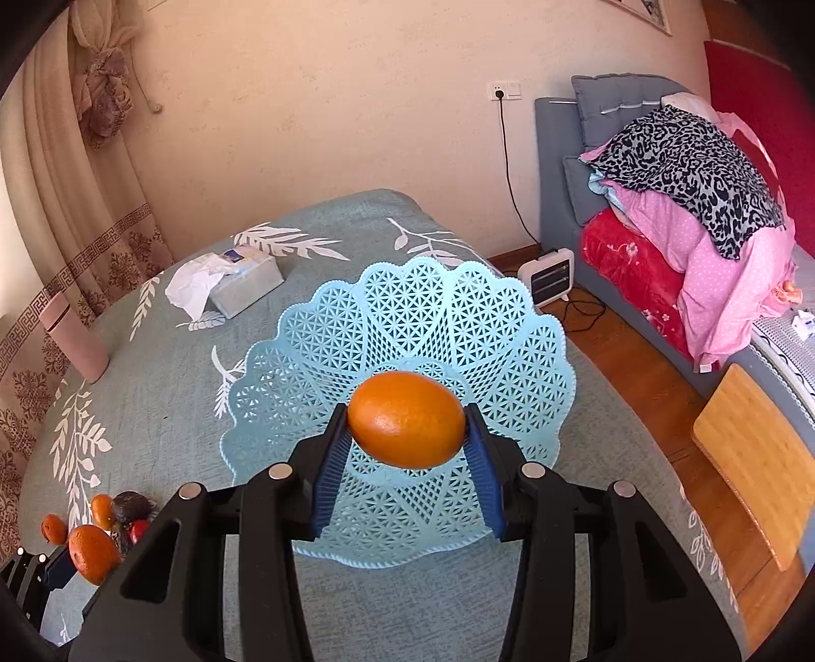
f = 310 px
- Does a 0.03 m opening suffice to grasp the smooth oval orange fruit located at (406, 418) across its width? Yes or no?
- No.
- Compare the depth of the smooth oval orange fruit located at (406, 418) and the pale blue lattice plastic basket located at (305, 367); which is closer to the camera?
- The smooth oval orange fruit is closer.
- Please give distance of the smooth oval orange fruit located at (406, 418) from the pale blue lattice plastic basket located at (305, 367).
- They're about 160 mm apart.
